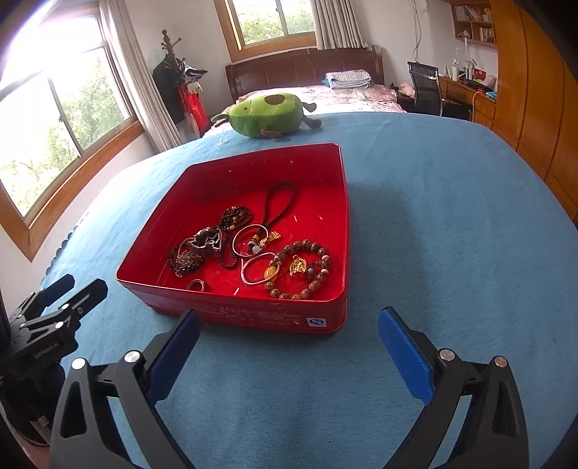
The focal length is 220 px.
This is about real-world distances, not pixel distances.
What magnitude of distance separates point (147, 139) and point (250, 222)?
6.484 ft

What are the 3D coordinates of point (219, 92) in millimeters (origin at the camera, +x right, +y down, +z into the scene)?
(-841, -1863, 2136)

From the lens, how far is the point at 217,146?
0.530 metres

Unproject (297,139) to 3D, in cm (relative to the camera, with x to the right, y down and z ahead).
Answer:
(1.9, -23.4, 44.8)

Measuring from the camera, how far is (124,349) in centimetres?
20.4

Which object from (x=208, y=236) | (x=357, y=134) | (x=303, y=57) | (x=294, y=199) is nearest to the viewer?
(x=208, y=236)

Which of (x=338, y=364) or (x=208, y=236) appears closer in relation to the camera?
(x=338, y=364)

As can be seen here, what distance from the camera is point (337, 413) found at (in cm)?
13.9

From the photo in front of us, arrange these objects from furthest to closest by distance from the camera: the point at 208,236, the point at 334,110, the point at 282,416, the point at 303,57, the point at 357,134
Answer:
the point at 303,57 > the point at 334,110 > the point at 357,134 > the point at 208,236 > the point at 282,416

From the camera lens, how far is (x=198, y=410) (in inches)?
6.10

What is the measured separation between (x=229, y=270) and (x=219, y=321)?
6.8 cm

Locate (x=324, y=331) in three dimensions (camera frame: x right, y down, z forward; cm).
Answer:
(3.1, 7.5, 18.1)

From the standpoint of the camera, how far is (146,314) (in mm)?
235

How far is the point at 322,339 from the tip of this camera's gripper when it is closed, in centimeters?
7.9

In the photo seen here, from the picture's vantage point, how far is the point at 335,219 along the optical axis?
0.898 ft

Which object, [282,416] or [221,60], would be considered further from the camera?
[221,60]

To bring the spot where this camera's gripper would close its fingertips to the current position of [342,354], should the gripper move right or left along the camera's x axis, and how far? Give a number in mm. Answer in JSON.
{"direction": "right", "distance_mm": 45}

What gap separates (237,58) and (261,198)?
8.726 ft

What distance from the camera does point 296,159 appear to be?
300 millimetres

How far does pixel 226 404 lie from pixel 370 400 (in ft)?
0.411

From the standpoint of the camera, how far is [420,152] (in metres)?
0.342

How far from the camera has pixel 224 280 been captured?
9.68 inches

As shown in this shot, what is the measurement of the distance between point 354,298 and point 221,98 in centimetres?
285.7

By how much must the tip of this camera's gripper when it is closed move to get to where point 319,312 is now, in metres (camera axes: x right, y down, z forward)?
(0.021, 0.010, 0.021)

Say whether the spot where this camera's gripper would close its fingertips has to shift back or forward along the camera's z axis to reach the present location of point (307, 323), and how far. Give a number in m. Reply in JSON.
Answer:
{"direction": "forward", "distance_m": 0.040}

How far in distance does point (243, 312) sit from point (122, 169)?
6.066ft

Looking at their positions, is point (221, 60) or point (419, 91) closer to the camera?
point (419, 91)
